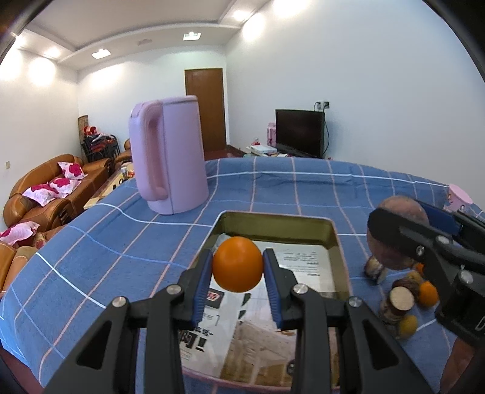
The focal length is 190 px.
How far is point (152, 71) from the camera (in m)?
2.942
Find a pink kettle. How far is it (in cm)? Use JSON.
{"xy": [165, 137], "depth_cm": 27.5}
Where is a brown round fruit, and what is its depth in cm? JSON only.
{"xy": [382, 255], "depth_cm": 8.3}
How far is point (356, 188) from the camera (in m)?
0.359
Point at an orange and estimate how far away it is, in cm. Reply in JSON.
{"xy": [238, 259], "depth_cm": 10.9}
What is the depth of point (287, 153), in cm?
194.1
